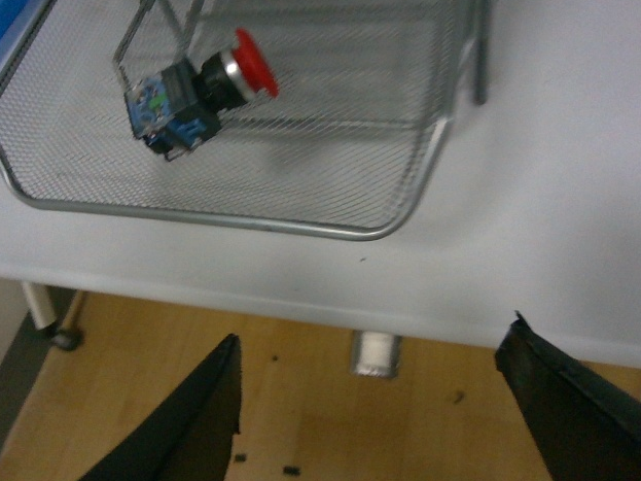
depth of the button @ (192, 91)
Measure in inches.
Answer: approx. 9 inches
Find the depth of point (303, 468). Measure in inches.
Answer: approx. 35 inches
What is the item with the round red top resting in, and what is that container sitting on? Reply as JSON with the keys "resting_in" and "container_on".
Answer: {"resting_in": "metal mesh basket", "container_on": "white table"}
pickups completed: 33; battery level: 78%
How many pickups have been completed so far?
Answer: 33 pickups
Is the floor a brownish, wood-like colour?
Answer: Yes, it is.
From this vantage point, how far off is point (191, 150) (inches)?
Answer: approx. 9 inches
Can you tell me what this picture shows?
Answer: A red push button switch lies in a silver wire mesh basket on a white table above a wood-coloured floor, with two dark gripper fingers at the bottom edge.
